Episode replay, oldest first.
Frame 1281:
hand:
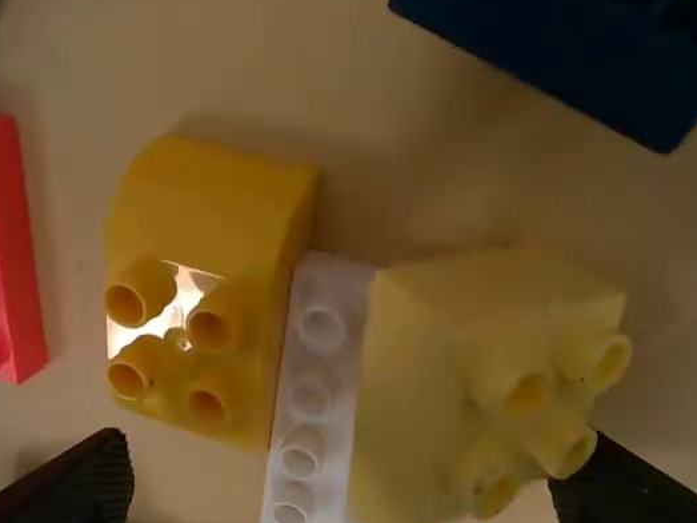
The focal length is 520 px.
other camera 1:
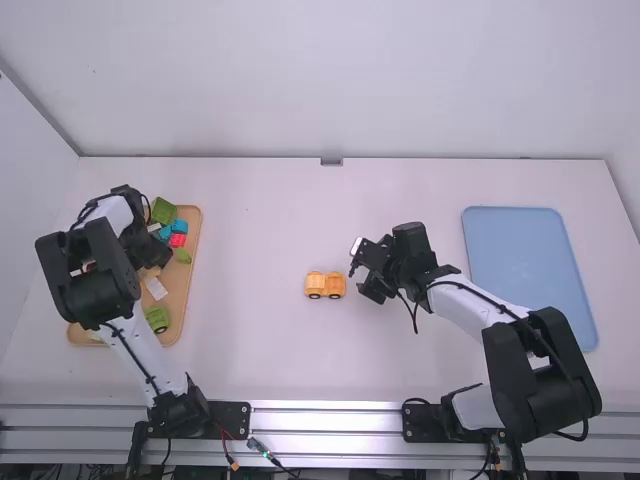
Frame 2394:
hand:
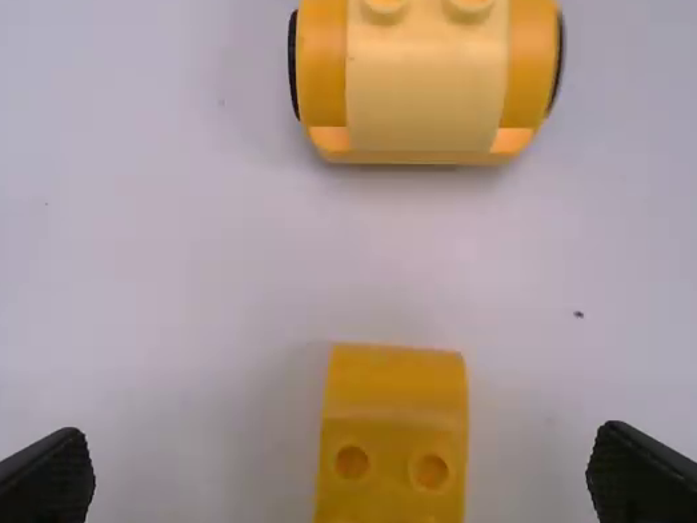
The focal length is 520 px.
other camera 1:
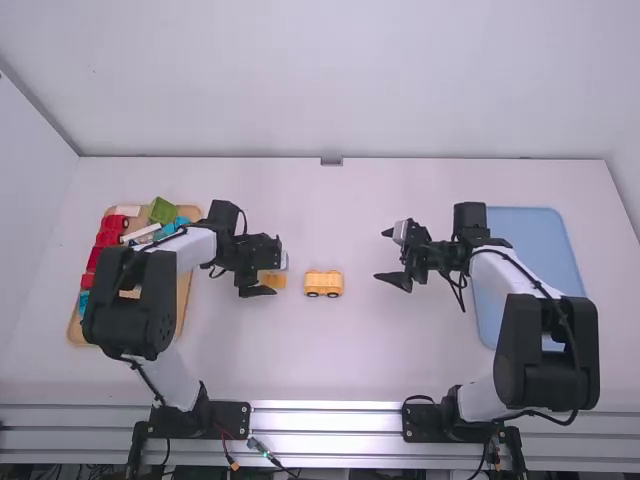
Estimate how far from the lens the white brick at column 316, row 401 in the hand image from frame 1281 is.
9.9cm.
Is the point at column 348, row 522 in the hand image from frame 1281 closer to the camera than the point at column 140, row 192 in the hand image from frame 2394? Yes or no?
Yes.
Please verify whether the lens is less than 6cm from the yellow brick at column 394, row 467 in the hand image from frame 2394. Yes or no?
No.
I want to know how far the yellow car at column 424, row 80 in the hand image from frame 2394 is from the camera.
10.5cm.
